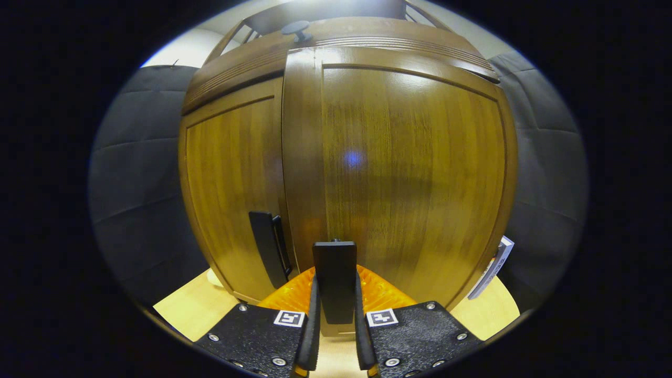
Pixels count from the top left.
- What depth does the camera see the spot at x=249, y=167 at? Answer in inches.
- I'd say 6 inches.
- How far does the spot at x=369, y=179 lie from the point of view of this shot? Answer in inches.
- Approximately 6 inches.
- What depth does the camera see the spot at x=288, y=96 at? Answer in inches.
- 5 inches.
